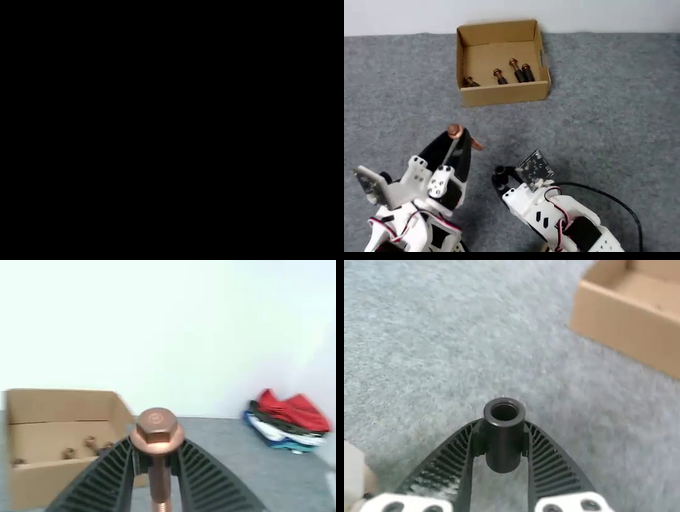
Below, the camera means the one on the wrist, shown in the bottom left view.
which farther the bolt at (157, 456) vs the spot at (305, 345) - The spot at (305, 345).
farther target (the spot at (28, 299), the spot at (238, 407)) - The spot at (238, 407).
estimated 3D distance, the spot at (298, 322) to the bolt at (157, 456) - 72.3 centimeters.
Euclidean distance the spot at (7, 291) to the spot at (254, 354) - 54.1 centimeters.
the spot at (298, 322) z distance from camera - 71.5 centimeters.
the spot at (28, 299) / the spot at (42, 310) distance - 2.5 centimeters.
